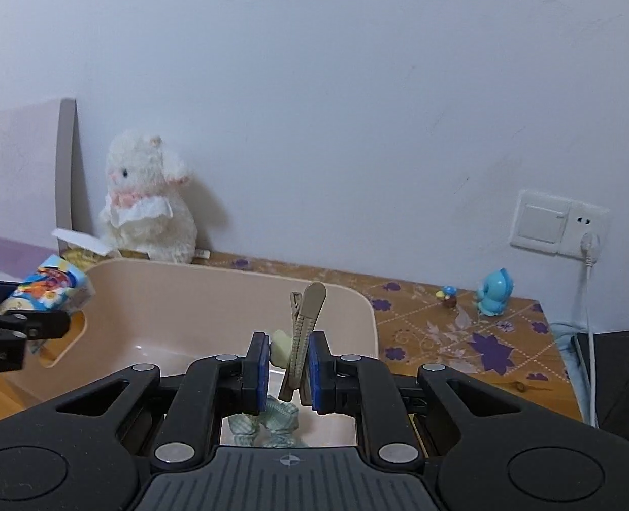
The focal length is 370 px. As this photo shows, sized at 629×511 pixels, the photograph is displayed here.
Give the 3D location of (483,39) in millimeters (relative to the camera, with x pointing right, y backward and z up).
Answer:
(235, -423, 292)

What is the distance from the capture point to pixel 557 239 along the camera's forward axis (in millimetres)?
511

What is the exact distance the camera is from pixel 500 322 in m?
0.505

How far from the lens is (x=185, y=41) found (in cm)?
50.9

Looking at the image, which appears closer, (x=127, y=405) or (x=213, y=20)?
(x=127, y=405)

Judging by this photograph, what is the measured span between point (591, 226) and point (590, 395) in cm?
25.9

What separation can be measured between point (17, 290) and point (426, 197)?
1.686ft

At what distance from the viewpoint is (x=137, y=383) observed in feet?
0.256

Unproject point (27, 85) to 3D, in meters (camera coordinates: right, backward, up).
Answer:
(-0.622, -0.595, 0.378)

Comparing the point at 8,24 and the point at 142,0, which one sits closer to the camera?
the point at 142,0

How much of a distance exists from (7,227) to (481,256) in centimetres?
95.8

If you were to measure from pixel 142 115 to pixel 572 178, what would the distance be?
2.320 feet

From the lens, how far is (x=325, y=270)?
626 mm

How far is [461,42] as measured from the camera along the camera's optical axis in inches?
17.02

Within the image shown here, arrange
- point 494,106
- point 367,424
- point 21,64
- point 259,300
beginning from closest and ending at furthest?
point 367,424 < point 259,300 < point 494,106 < point 21,64

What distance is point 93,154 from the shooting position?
2.080ft

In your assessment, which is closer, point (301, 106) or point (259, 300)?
point (259, 300)

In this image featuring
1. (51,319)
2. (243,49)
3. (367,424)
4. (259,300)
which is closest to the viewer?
(367,424)

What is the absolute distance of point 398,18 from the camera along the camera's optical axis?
1.435ft

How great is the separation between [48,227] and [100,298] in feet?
1.275

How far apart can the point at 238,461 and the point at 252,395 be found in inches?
1.44

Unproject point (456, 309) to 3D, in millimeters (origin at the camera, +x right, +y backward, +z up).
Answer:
(211, -533, -80)

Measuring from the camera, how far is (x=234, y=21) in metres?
0.481
